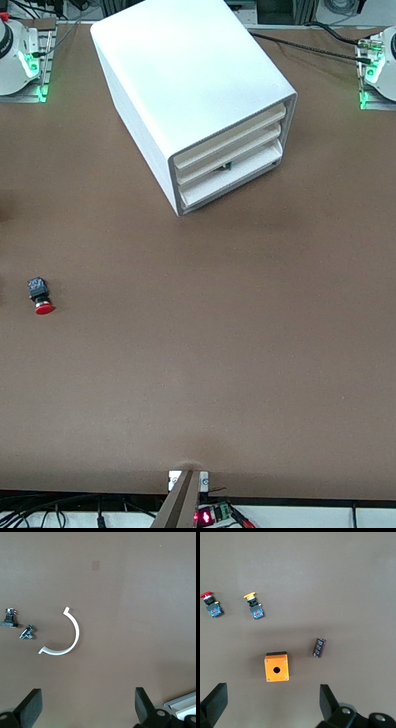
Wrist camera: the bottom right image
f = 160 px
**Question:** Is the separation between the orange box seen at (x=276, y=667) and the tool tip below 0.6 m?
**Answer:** yep

